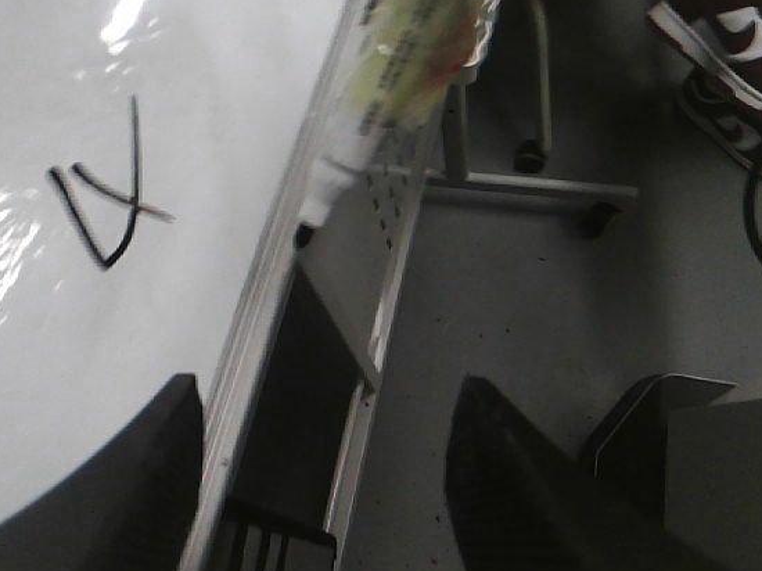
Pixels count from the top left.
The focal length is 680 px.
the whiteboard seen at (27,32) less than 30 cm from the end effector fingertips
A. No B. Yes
B

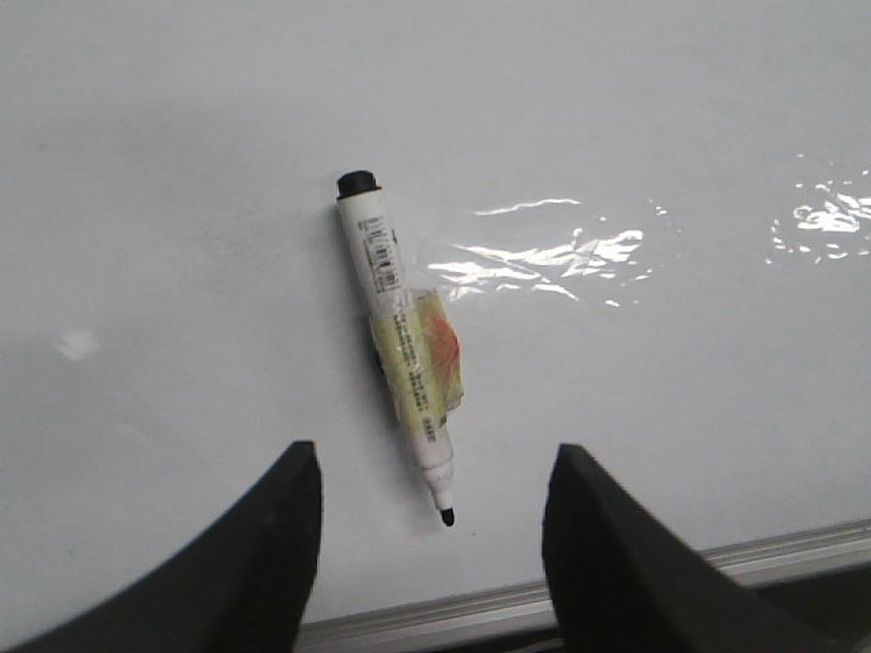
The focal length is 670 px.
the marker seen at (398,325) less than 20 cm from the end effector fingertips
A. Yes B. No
A

